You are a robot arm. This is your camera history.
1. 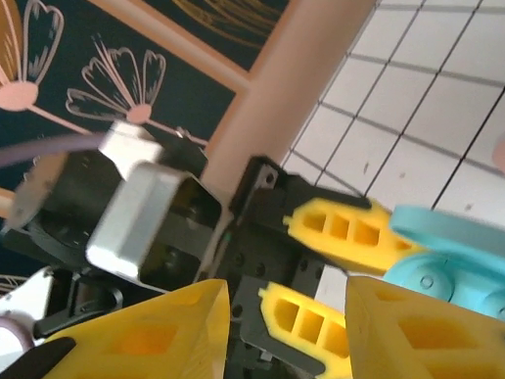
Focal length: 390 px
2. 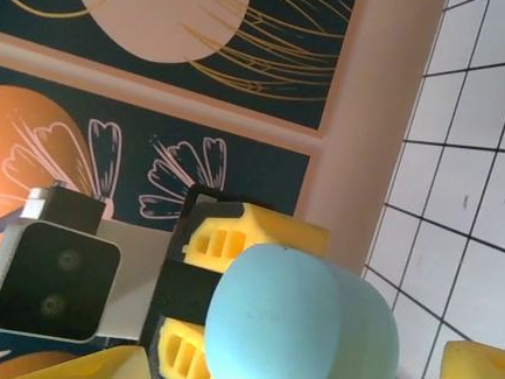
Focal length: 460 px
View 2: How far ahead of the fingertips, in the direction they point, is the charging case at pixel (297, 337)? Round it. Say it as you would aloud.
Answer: one centimetre
